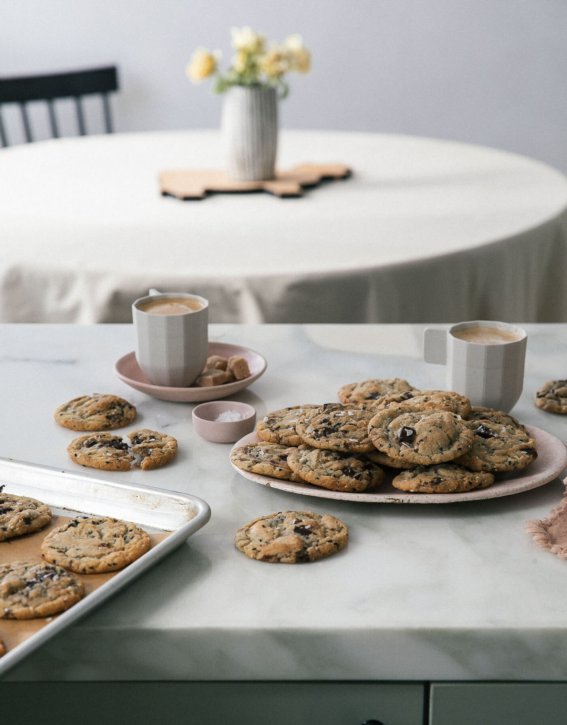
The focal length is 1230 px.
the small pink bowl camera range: 4 feet
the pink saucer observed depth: 4 feet
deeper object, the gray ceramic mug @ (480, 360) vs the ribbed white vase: the ribbed white vase
